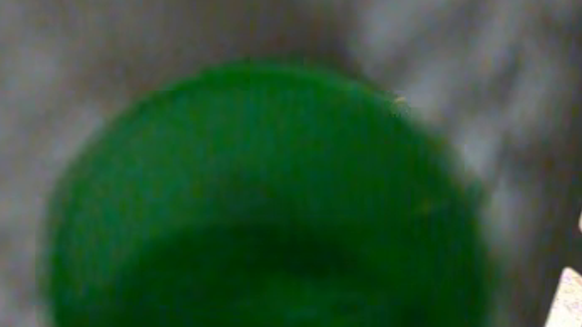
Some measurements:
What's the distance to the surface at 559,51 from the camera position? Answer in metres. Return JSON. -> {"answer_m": 0.147}
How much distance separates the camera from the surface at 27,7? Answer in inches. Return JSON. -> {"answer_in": 6.0}
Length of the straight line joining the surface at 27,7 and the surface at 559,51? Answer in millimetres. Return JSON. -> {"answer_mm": 146}
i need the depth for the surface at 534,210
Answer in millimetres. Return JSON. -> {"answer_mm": 160}
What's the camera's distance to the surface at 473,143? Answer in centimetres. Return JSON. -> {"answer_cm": 16.0}
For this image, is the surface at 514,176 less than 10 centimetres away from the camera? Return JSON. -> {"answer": false}
